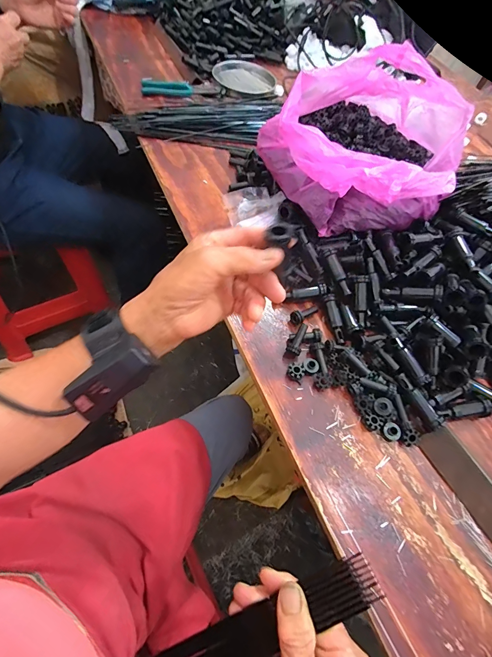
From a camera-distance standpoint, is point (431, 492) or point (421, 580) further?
point (431, 492)

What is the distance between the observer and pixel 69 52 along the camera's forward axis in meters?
0.94

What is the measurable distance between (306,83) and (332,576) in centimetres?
52.6

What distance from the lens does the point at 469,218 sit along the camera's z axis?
1.525 feet

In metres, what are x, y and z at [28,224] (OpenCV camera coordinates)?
(-0.469, -0.224, 0.728)

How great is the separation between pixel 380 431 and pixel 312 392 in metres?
0.09

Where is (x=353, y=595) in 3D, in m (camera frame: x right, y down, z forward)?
(0.075, 0.184, 0.234)

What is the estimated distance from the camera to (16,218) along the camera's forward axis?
716 mm

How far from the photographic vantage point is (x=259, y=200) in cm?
48.5

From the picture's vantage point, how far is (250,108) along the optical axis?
0.65 meters

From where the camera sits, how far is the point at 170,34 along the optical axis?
2.503 feet

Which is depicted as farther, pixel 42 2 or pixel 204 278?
pixel 42 2

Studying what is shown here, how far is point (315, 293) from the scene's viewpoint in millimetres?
439

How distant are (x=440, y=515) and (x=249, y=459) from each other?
0.71m

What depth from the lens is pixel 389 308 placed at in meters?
0.43

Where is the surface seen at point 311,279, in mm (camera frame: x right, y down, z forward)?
(87, -65, 449)

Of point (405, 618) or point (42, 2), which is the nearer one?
point (405, 618)

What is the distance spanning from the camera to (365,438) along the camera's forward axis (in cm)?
37.0

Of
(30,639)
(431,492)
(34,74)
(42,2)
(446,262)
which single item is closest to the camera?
(30,639)

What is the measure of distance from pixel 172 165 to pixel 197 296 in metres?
0.38

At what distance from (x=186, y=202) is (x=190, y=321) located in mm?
302

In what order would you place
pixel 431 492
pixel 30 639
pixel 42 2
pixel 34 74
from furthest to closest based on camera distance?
1. pixel 34 74
2. pixel 42 2
3. pixel 431 492
4. pixel 30 639

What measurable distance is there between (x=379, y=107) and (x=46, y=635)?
27.21 inches
